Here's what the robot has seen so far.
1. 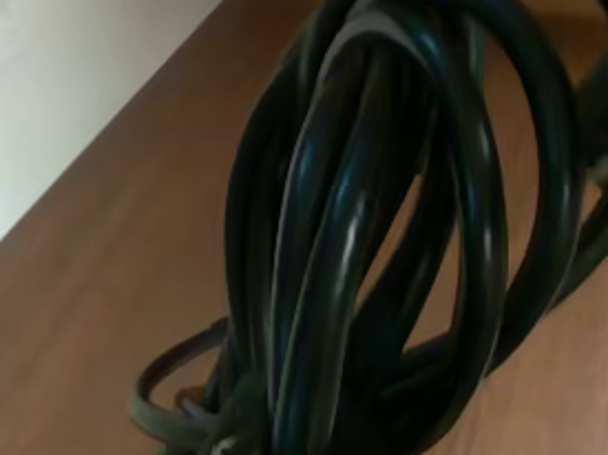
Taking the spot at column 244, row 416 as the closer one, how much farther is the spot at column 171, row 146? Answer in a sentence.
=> That's about 61.1 centimetres.
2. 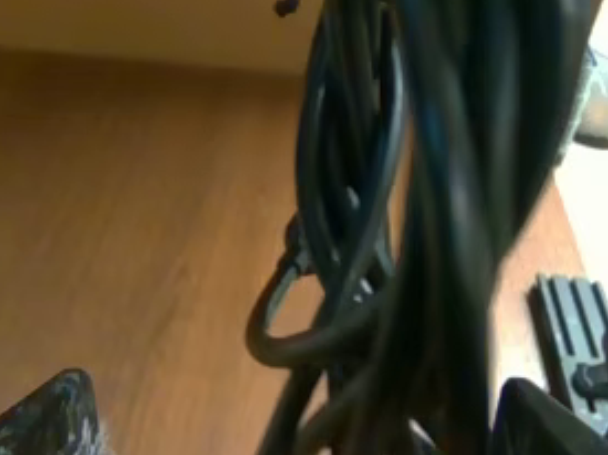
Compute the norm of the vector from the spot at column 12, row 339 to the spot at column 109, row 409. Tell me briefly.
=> 11.0 centimetres
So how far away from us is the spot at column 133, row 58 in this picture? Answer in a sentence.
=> Its depth is about 94.7 centimetres.
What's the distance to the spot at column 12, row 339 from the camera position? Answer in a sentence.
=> Its depth is about 59.5 centimetres.
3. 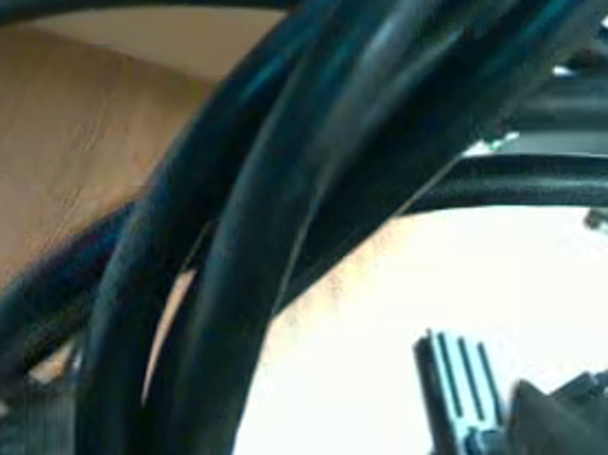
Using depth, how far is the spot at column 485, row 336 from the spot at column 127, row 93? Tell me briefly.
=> Somewhere around 45.7 centimetres.
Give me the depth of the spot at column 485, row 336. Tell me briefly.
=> About 69.9 centimetres.
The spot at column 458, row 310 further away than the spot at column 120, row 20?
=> Nope.
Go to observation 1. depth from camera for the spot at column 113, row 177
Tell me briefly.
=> Roughly 67.2 centimetres from the viewpoint.
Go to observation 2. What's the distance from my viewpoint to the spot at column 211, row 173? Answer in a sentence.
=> Its depth is about 77.7 centimetres.
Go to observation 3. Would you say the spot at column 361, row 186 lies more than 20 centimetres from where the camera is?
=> Nope.
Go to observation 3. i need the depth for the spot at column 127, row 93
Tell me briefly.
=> Around 78.9 centimetres.
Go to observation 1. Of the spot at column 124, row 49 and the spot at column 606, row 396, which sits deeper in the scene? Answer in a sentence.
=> The spot at column 124, row 49 is further.
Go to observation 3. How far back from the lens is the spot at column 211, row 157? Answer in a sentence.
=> It's roughly 8.2 centimetres from the lens.
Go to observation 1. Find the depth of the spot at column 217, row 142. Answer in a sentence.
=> It's roughly 68.9 centimetres from the lens.
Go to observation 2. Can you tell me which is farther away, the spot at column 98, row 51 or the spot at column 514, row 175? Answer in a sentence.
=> The farther one is the spot at column 98, row 51.
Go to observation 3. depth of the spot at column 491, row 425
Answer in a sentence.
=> Its depth is about 59.0 centimetres.
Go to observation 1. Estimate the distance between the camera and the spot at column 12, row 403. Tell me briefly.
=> About 51.2 centimetres from the camera.
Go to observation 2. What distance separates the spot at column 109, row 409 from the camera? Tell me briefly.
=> 55.4 centimetres from the camera.
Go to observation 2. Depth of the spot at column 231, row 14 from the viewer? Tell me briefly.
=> Roughly 90.4 centimetres from the viewpoint.
